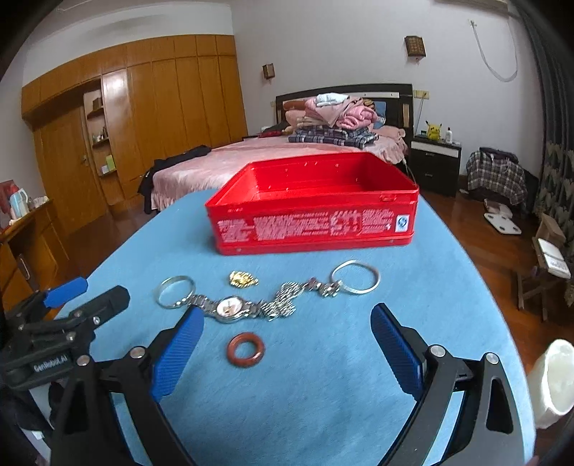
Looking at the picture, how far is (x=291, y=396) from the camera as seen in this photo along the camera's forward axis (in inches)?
4.67

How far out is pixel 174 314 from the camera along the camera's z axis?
19.2cm

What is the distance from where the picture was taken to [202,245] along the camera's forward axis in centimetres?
30.0

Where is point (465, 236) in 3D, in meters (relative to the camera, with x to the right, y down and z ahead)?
(1.128, -0.052, 1.061)

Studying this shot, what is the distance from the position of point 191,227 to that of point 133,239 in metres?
0.141

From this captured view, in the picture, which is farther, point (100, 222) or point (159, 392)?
point (100, 222)

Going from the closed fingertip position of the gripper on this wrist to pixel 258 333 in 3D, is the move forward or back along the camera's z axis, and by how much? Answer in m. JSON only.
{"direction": "forward", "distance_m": 0.038}

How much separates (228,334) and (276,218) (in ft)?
0.417

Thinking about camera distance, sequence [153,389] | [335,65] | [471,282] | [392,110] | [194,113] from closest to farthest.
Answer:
[153,389] → [471,282] → [392,110] → [335,65] → [194,113]

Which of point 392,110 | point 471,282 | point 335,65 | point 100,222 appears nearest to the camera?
point 471,282

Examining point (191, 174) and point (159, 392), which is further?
point (191, 174)

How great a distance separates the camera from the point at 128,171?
2.348 m

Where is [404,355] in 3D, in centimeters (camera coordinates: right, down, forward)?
(4.4, 4.2, 6.7)

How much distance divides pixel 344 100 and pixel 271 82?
2231 mm

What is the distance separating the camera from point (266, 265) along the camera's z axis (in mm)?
243

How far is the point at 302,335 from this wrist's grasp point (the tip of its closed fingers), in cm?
4.8

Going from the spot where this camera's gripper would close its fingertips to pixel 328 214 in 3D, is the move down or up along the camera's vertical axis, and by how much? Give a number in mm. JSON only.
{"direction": "up", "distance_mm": 68}

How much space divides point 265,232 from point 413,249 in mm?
175

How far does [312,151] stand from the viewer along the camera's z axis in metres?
1.147

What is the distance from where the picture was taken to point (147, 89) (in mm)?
2046

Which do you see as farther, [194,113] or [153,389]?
[194,113]

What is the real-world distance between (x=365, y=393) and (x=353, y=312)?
7.2cm

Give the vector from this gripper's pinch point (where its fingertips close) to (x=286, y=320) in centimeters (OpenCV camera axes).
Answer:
(-0.1, 2.6, 4.7)

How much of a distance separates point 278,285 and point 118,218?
3110 millimetres

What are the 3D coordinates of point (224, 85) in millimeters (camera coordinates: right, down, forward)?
(-1057, -2677, 2879)

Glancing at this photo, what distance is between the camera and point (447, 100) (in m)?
1.370

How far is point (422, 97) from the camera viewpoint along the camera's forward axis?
5.062ft
